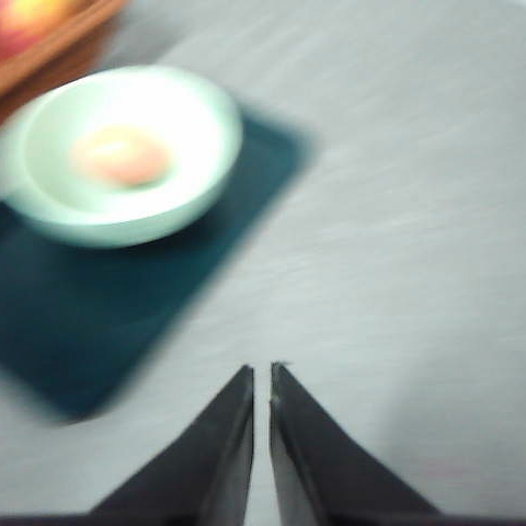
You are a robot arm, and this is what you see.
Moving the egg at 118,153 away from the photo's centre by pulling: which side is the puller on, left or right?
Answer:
Left.
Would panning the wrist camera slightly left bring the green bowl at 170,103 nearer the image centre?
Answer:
Yes.
